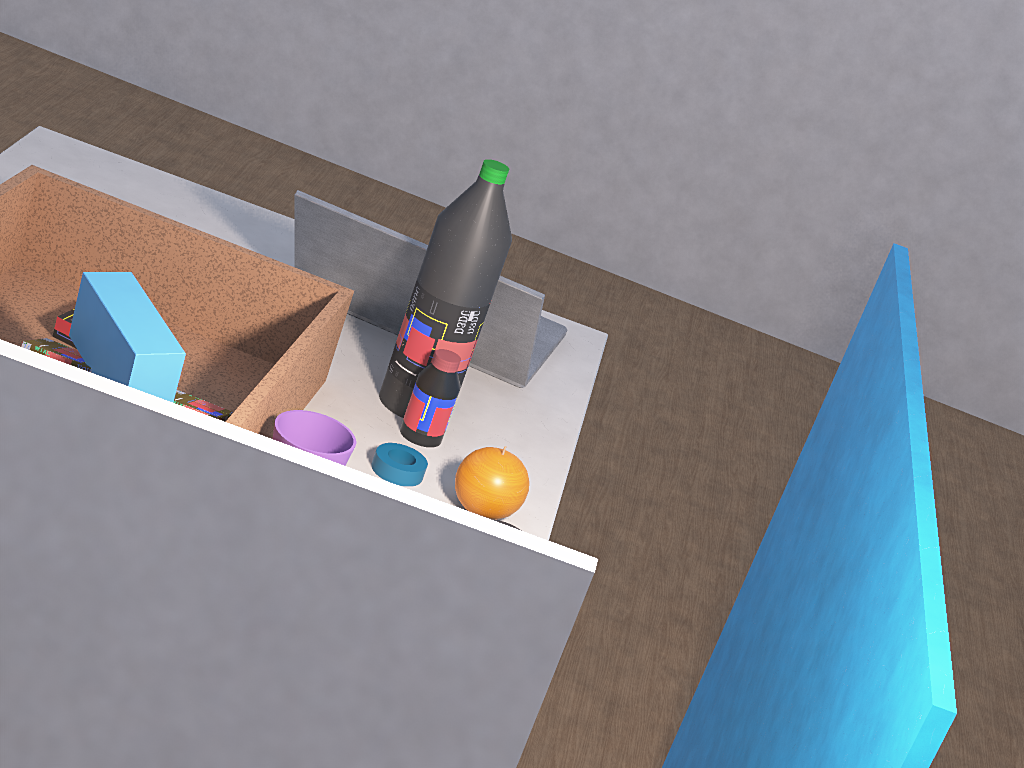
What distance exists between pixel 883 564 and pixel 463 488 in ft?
1.479

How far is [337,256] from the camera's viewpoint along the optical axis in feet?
7.701

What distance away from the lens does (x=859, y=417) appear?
2.330 m

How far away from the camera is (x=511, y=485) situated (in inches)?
80.97

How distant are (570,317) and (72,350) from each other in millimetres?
2995

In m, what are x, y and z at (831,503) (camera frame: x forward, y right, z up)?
(2.306, 0.379, -0.142)

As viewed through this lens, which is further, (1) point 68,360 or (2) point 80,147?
(2) point 80,147

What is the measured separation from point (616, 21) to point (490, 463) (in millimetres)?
3150

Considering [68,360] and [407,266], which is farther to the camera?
[407,266]

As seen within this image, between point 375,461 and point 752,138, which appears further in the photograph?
point 752,138

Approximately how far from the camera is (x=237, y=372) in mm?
2203

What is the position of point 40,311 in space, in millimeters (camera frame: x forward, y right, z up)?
(2181, -528, 81)

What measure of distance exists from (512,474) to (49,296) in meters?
0.585

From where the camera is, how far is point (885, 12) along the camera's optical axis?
191.69 inches

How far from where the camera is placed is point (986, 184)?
4.971m

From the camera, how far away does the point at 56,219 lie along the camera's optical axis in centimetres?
223.8

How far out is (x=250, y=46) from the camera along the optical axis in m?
5.268
